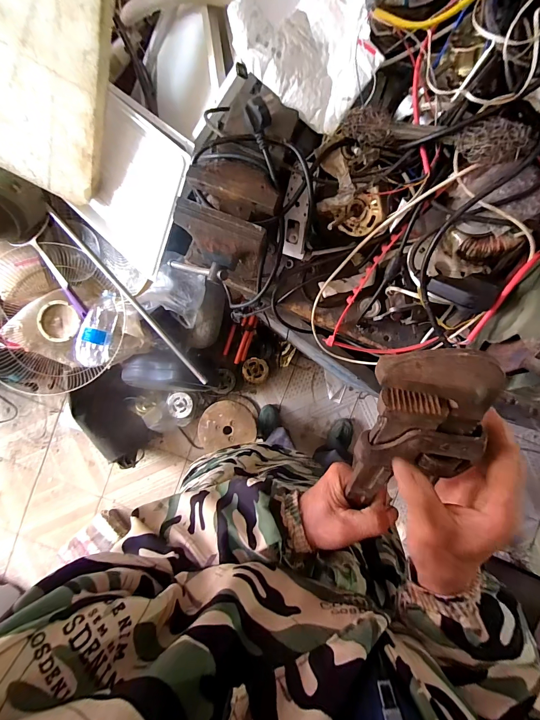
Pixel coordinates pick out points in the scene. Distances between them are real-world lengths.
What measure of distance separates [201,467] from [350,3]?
848 millimetres

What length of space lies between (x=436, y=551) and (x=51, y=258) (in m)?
1.14

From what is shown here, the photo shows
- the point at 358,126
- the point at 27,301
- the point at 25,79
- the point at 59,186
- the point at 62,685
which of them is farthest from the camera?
the point at 27,301

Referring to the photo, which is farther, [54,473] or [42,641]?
[54,473]

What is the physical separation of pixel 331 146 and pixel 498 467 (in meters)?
0.44

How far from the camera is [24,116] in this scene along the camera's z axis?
2.101 ft

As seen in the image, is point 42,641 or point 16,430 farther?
point 16,430

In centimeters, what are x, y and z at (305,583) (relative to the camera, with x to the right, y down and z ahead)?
(3.4, 21.5, 31.2)

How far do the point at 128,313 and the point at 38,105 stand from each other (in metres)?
0.49

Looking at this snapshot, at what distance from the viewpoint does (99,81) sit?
0.59 m

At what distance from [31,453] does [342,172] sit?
172.4 cm

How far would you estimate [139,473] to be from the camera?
1.46 metres

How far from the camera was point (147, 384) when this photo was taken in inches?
44.21

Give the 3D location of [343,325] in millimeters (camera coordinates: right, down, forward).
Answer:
(130, -61, 578)

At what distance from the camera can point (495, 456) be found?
24.4 cm

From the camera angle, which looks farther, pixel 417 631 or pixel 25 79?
pixel 25 79

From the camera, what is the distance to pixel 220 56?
585 mm

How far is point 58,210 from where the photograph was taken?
0.95m

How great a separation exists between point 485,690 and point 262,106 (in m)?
0.64

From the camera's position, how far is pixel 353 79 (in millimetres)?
432

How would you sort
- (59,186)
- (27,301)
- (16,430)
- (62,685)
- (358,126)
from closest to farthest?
(62,685) < (358,126) < (59,186) < (27,301) < (16,430)

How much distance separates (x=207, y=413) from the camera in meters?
1.26

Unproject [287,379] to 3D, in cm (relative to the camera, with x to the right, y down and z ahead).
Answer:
(7.6, 8.5, 142.3)
